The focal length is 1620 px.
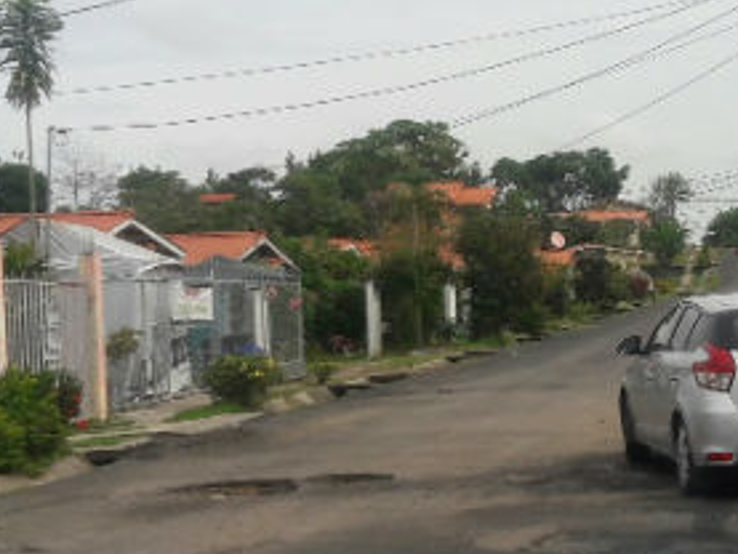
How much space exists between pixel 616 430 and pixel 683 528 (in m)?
7.30

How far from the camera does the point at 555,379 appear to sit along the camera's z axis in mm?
28642

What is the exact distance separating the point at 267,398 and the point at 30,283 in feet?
17.7

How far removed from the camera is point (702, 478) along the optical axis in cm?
1200

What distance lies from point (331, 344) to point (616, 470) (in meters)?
28.9

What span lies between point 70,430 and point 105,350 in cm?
437

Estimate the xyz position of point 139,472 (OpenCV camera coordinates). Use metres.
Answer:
(-2.29, 1.97, 16.60)

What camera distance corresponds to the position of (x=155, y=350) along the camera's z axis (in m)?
27.3

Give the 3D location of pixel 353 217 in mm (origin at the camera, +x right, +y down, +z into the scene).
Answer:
(-682, -2635, 71659)

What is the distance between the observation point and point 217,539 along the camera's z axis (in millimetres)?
11367

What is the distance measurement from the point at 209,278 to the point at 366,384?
3.63 metres

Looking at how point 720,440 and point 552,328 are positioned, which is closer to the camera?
point 720,440

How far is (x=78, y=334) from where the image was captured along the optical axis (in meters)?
23.8

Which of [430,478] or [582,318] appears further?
[582,318]

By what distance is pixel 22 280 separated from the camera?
22.0 metres

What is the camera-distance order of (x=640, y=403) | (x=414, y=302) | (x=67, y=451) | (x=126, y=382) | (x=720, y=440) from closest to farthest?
(x=720, y=440) < (x=640, y=403) < (x=67, y=451) < (x=126, y=382) < (x=414, y=302)

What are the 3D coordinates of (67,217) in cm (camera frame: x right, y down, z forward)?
(-815, -163, 4510)

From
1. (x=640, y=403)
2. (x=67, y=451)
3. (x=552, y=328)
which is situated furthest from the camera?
(x=552, y=328)

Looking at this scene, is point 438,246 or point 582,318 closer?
point 438,246

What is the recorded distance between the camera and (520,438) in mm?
17517

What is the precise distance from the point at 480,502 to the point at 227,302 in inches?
726

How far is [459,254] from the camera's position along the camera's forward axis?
48.2 meters

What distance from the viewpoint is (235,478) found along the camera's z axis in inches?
608
